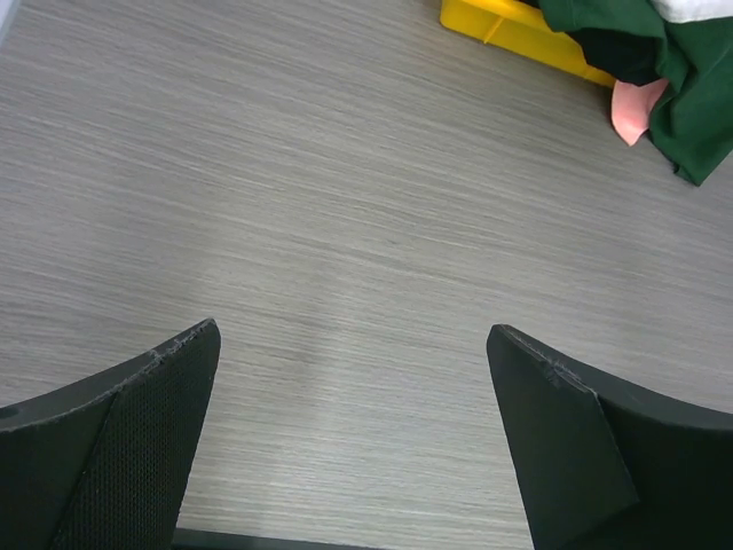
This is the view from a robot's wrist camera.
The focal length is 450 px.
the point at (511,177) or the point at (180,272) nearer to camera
The point at (180,272)
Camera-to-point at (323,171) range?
15.6 inches
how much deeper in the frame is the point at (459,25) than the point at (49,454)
15.0 inches
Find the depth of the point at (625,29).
14.6 inches
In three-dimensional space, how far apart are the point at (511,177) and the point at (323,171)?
7.5 inches
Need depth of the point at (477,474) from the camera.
14.8 inches
